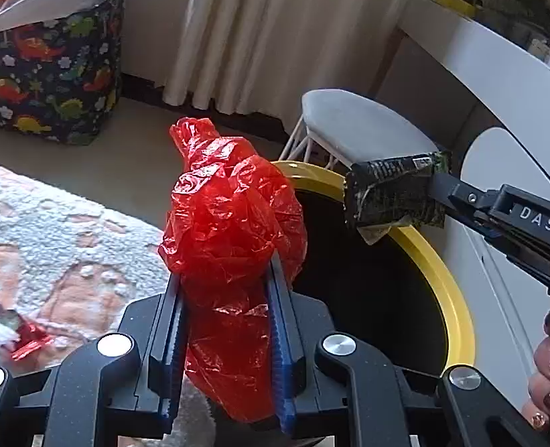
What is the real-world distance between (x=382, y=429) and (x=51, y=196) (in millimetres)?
350

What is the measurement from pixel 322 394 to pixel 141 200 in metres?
1.114

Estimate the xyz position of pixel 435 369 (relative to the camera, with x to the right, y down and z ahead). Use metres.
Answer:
(0.159, 0.145, 0.366)

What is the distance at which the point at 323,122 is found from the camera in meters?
0.805

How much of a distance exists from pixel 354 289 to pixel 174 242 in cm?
41.0

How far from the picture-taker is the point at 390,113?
3.198ft

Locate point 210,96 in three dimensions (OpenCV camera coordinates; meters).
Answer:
(-0.209, -0.420, 1.306)

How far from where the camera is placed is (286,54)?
1.287m

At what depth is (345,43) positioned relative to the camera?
1193 millimetres

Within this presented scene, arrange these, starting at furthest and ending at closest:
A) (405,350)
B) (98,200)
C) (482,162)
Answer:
(98,200) → (482,162) → (405,350)

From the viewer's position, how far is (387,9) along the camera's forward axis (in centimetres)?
115.8

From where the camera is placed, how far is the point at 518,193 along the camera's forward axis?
178 millimetres

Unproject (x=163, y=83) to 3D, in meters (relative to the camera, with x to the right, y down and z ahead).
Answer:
(-0.389, -0.493, 1.361)

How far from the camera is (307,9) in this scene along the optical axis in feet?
3.866

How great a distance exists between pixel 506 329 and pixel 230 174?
0.622 metres

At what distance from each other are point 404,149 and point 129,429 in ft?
2.782

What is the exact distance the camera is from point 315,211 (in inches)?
17.71

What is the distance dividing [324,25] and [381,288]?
100.3cm

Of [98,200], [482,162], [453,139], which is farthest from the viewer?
[453,139]

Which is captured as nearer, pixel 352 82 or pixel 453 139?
pixel 352 82

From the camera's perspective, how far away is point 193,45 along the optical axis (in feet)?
3.814

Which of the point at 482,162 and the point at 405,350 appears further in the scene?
the point at 482,162
